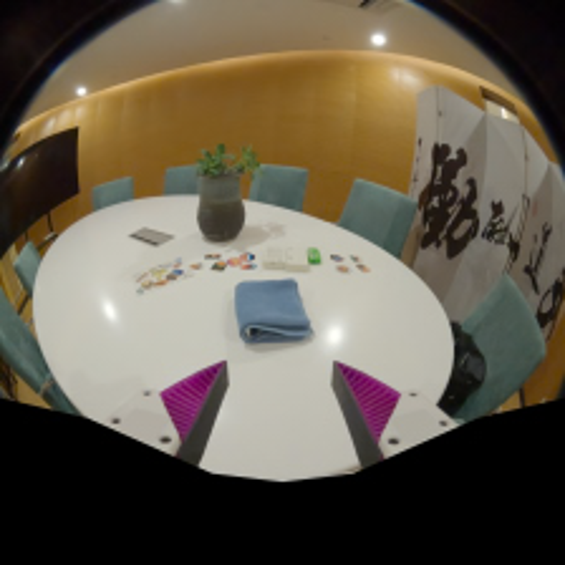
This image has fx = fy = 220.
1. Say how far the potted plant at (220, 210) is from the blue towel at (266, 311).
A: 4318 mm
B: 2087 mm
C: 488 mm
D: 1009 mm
C
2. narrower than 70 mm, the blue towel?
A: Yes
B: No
B
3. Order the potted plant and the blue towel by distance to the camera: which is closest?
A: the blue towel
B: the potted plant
A
